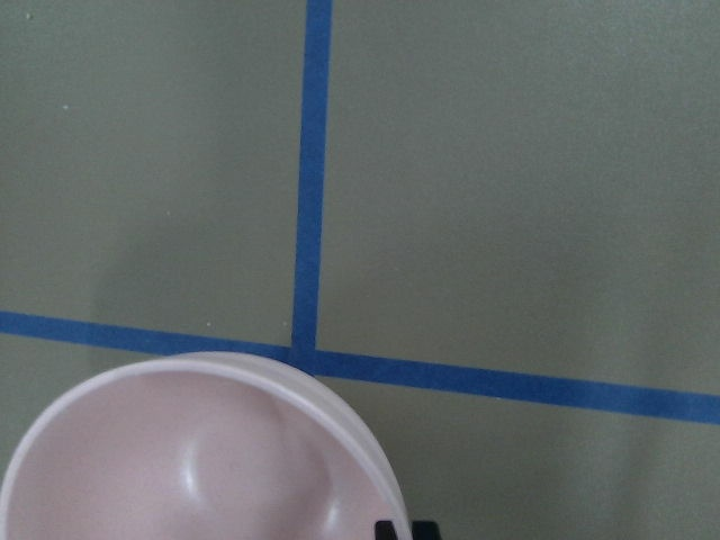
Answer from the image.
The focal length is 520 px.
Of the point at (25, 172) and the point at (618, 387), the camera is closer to the point at (618, 387).
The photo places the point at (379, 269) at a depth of 19 centimeters.
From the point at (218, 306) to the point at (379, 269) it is 7 centimeters.
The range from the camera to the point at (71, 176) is 22 centimeters.
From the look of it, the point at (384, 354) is 20 centimeters from the camera.
